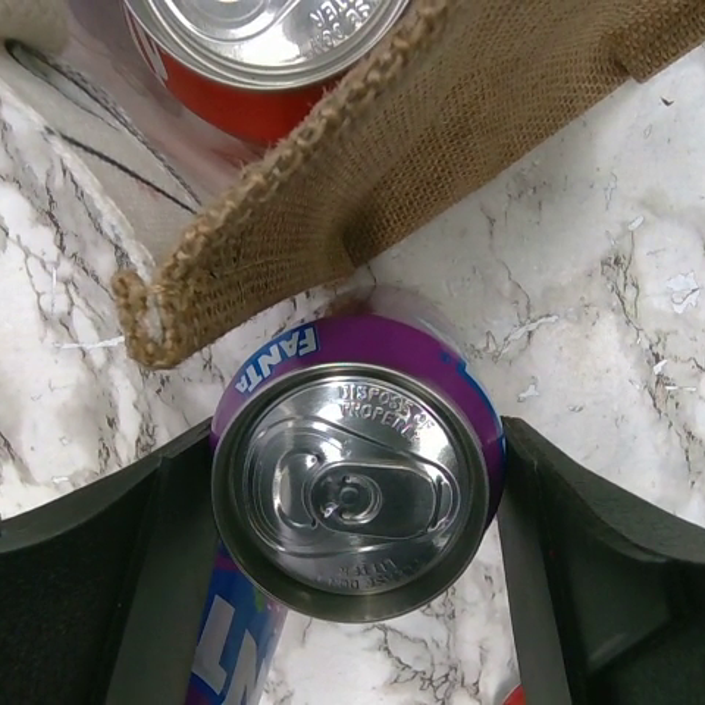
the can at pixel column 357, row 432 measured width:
6.1cm
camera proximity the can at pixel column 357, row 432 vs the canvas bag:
the can
